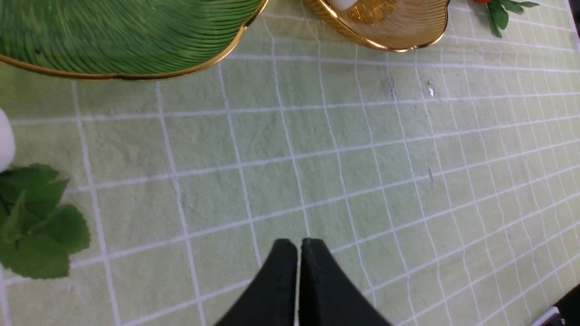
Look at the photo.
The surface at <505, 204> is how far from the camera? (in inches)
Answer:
Estimated at 19.6 inches.
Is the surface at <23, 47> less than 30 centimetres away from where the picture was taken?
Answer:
Yes
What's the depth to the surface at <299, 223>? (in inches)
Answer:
Estimated at 12.4 inches.
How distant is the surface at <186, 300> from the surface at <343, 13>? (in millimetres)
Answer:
Around 277 millimetres.
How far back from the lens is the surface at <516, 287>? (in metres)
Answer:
It's roughly 0.477 metres from the lens.
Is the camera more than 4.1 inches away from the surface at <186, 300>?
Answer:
Yes
